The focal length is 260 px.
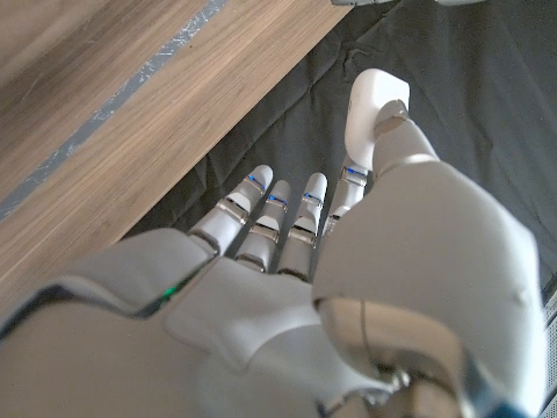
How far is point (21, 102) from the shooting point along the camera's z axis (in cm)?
24.0

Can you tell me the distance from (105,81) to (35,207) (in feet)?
0.537

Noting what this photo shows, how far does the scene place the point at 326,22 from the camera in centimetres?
52.8

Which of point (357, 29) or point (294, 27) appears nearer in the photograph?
point (294, 27)

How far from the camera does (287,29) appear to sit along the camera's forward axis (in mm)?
444

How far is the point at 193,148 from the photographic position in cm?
50.3

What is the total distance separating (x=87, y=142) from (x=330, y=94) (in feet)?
1.488

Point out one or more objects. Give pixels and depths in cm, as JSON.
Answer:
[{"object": "pale strip", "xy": [110, 110], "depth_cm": 30.8}]

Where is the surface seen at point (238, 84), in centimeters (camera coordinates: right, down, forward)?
(-6.4, -19.4, 45.6)

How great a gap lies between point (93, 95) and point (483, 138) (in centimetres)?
78.2

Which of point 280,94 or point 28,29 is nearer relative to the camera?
point 28,29

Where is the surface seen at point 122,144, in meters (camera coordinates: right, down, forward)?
(-0.194, -0.075, 0.360)

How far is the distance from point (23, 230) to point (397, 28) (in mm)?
765

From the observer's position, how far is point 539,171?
24.34 inches

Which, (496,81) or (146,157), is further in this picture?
(496,81)

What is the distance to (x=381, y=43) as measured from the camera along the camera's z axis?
0.595 meters

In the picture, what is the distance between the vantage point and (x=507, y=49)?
62.1 centimetres

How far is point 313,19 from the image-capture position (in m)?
0.482
